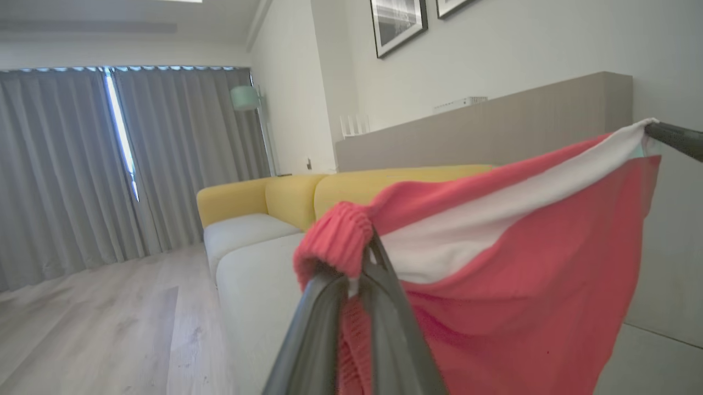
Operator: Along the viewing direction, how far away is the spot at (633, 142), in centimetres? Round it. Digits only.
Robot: 16
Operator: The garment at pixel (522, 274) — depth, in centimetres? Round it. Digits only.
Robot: 14
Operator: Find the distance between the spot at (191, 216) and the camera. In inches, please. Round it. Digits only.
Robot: 124
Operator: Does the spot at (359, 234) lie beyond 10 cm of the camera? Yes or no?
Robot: No.
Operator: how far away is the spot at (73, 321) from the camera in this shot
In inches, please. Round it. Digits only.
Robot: 63
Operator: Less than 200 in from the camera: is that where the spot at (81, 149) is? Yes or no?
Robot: Yes.
